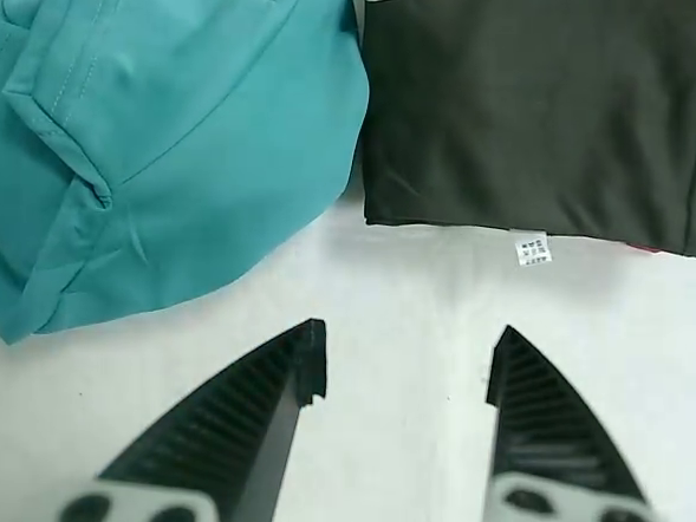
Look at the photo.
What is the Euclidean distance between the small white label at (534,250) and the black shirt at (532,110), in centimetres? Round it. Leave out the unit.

6

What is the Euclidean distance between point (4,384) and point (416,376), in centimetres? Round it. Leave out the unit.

20

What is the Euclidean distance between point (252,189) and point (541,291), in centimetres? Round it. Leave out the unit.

15

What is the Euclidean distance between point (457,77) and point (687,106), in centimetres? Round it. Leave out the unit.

9

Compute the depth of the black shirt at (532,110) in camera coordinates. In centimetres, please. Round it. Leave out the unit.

22

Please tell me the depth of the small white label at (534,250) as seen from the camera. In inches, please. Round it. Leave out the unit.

9

